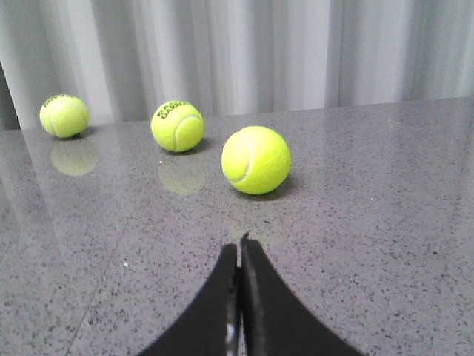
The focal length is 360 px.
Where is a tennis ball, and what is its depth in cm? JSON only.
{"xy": [255, 161], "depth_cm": 32.4}
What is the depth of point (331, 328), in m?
0.205
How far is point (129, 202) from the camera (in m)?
0.360
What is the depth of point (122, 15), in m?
0.591
